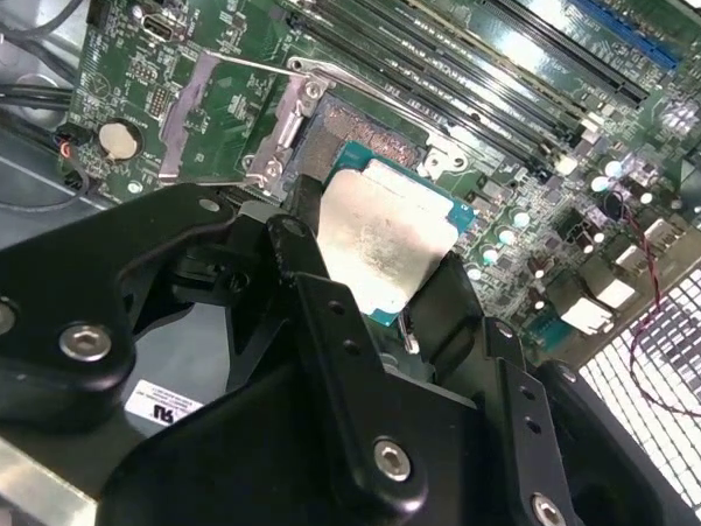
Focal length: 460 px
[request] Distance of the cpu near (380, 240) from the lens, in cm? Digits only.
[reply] 14.2
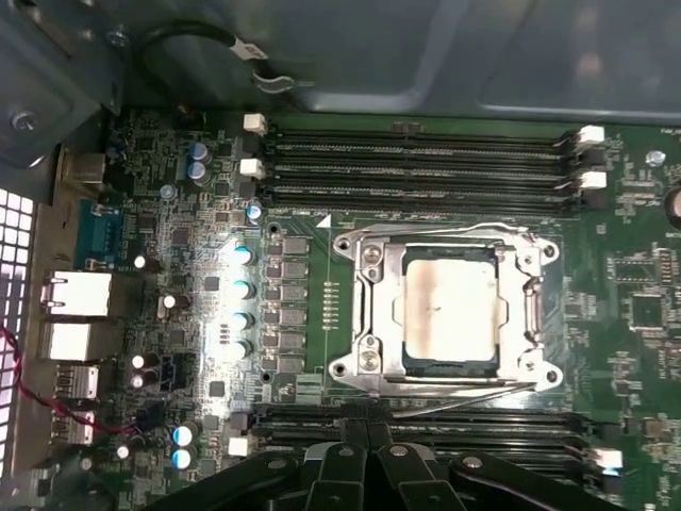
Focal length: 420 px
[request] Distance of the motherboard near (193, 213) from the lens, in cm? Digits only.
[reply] 19.6
